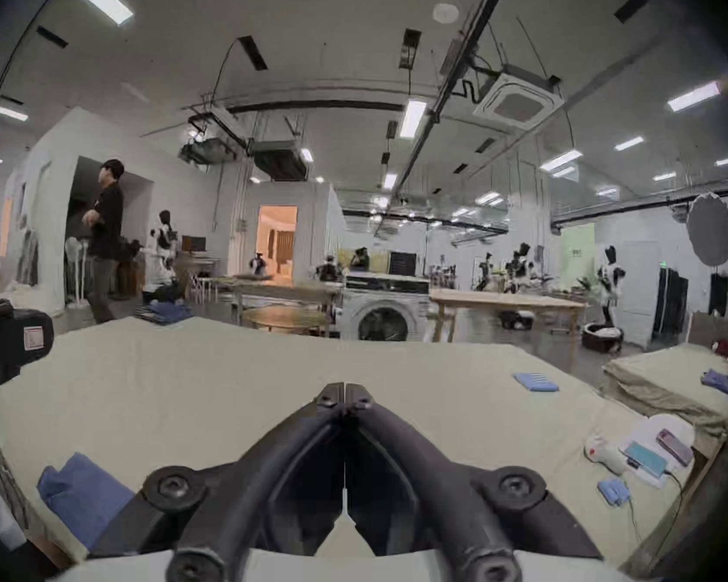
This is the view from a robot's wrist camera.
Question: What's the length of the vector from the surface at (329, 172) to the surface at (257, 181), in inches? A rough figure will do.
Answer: Approximately 129 inches.

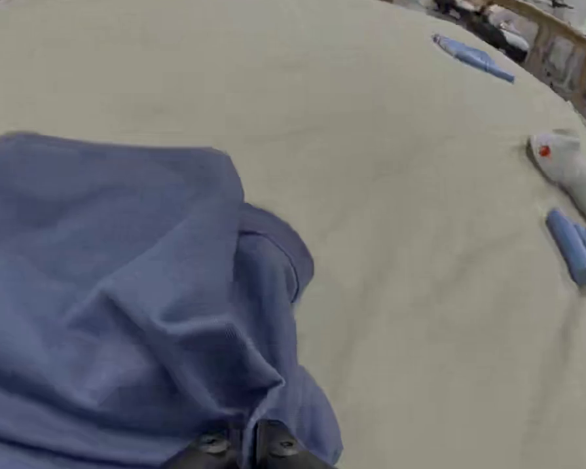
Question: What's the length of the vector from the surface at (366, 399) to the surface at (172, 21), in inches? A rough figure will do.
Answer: Approximately 21 inches.

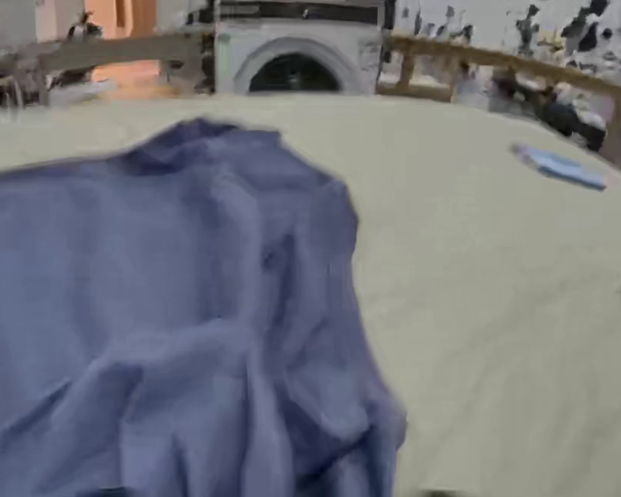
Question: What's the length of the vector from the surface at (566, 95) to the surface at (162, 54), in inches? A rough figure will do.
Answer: Approximately 151 inches.

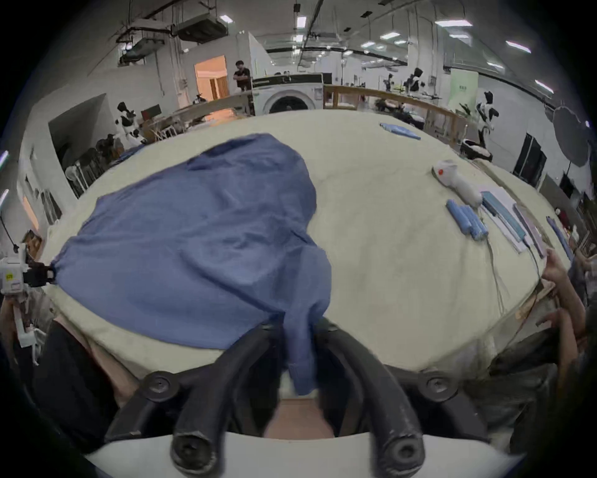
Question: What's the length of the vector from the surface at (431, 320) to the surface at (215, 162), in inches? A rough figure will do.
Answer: Approximately 16 inches.

